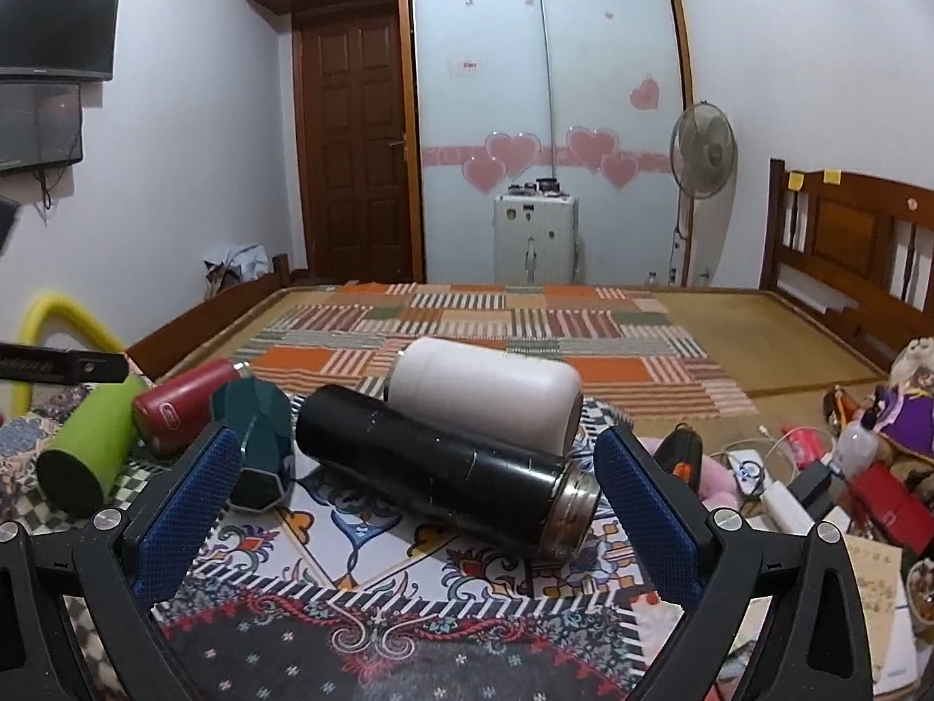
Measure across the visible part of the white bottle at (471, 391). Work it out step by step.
Physical span ≈ 13.7 cm
Edge pixels: (389, 376), (579, 412)
Span in the image = √((579 - 389)² + (412 - 376)²) = 193 px
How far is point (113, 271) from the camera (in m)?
1.297
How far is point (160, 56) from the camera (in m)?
1.375
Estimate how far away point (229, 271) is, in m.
1.881
